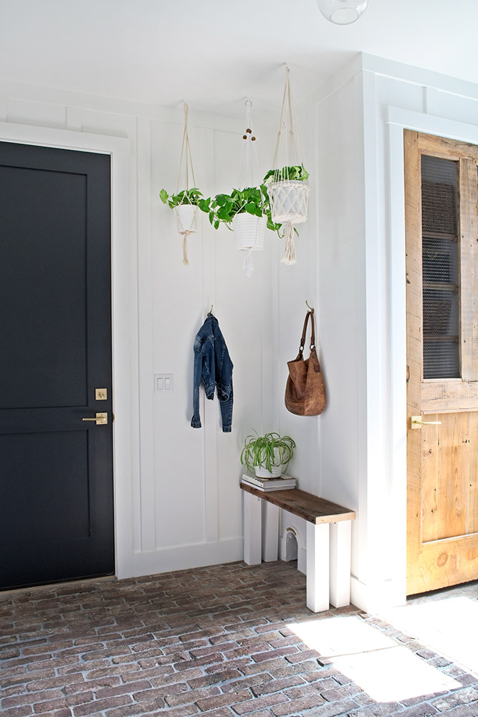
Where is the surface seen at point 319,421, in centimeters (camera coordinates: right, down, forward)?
(43, 33, 308)

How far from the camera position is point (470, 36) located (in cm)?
259

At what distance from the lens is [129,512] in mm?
3168

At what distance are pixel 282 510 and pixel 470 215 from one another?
195 centimetres

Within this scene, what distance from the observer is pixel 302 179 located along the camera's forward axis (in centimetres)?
277

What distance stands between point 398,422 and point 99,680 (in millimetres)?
1667

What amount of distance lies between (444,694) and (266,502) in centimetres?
153

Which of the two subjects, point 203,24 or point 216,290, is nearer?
point 203,24

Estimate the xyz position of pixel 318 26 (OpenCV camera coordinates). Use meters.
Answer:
(0.34, -1.41, 2.48)

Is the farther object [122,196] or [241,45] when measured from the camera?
[122,196]

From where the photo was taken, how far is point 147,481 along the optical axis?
3.22m

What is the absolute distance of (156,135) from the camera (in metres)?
3.28

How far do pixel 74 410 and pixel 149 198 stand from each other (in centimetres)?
124

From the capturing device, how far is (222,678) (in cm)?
213

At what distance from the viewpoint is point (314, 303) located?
3125mm

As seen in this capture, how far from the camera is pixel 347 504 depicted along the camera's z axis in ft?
9.34

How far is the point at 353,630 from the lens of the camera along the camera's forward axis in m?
2.50

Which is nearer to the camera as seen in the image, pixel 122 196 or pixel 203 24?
pixel 203 24

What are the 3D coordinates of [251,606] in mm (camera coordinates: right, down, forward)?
(58, 1178, 2771)

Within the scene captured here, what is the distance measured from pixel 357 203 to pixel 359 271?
12.7 inches

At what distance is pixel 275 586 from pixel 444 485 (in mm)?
1009
